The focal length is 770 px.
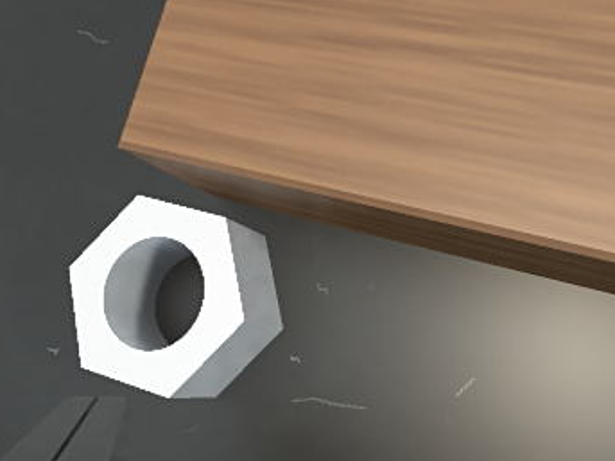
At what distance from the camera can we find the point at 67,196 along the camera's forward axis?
170 millimetres

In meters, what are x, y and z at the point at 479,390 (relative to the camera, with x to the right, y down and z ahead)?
(0.030, 0.028, 0.131)

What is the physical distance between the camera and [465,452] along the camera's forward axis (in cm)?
13.0

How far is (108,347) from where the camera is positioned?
0.456ft

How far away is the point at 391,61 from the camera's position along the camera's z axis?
0.110m

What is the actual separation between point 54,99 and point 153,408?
0.239ft

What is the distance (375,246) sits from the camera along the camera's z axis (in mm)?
143

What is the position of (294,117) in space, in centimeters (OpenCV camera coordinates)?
(-0.2, -1.7, 11.4)

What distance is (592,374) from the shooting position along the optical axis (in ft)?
0.408

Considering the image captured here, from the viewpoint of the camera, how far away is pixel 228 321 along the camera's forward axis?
132 mm

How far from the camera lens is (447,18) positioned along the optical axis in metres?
0.108

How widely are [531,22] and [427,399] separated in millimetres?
66

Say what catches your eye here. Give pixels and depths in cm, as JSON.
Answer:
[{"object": "block", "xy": [504, 81], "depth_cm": 10.3}, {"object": "nut", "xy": [133, 286], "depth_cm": 15.0}]
